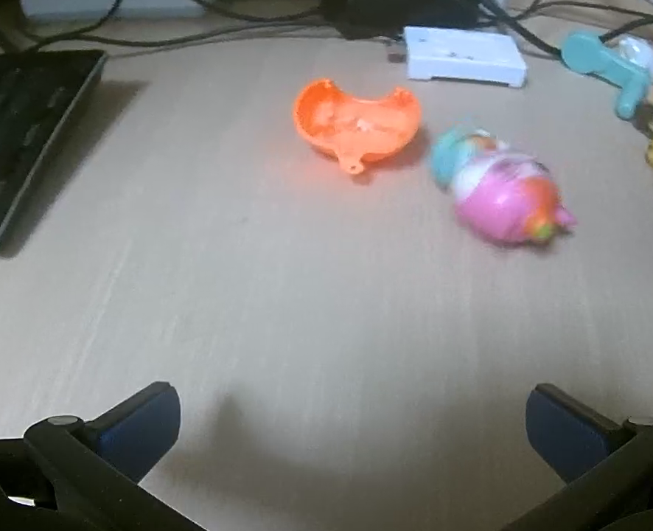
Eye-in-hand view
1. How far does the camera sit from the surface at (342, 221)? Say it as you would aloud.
two hundred thirty-nine millimetres
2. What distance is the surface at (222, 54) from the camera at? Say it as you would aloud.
three hundred forty-one millimetres
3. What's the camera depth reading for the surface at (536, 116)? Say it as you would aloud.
three hundred millimetres
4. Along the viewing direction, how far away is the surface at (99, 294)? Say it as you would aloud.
two hundred eleven millimetres
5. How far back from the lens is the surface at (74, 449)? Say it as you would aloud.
eighty-two millimetres
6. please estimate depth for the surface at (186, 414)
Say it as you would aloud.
one hundred seventy-nine millimetres
